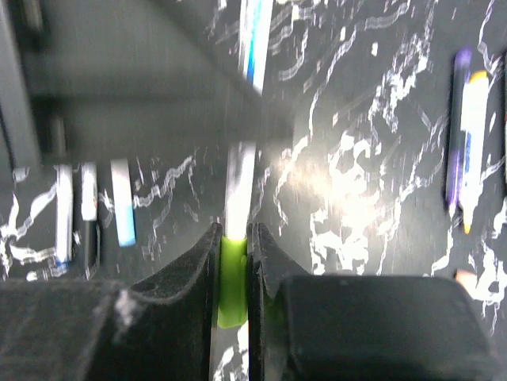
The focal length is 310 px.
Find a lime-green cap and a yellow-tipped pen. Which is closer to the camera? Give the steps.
Lime-green cap: pixel (230, 282), depth ≈ 12.1 cm
Yellow-tipped pen: pixel (474, 151), depth ≈ 22.1 cm
Comparison: 12.1 < 22.1
Closer to the camera: lime-green cap
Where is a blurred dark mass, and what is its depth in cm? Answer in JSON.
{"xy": [119, 87], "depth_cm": 8.3}
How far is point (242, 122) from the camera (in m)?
0.10
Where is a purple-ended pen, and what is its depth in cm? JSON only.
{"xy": [457, 135], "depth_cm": 22.4}
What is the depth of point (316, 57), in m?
0.24
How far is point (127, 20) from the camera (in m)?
0.08
